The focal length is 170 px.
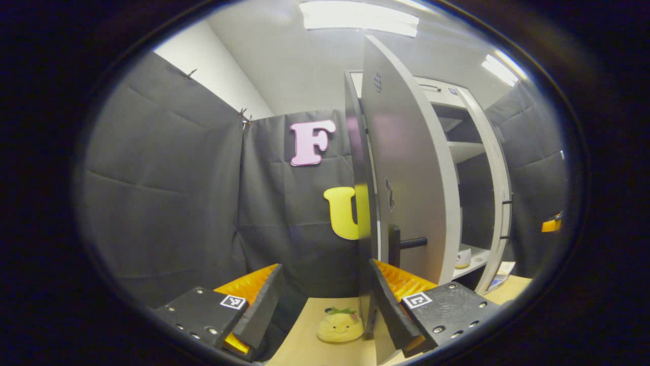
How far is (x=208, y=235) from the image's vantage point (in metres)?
0.601

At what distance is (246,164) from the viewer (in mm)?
978

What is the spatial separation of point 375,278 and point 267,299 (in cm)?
8.9

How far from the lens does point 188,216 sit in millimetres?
510

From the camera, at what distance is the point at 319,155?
98.8 centimetres

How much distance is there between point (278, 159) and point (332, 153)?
34.6 cm

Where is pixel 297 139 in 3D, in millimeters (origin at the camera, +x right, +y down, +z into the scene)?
(-181, -344, 1026)

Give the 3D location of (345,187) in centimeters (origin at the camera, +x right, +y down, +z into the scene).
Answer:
(11.4, 1.6, 89.9)

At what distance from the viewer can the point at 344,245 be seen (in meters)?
0.846

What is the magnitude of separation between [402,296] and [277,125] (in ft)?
3.982

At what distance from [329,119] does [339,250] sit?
96.3 centimetres

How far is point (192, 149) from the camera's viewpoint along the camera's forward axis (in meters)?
0.581

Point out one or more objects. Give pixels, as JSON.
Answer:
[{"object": "white shoe", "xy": [462, 258]}, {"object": "yellow plush toy", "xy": [339, 325]}]

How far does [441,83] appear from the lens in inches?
13.51

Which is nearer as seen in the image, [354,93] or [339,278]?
[354,93]

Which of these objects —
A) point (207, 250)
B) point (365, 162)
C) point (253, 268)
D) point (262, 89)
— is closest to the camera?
point (365, 162)

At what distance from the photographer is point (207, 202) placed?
65.2 cm

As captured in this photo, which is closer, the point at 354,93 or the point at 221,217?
the point at 354,93
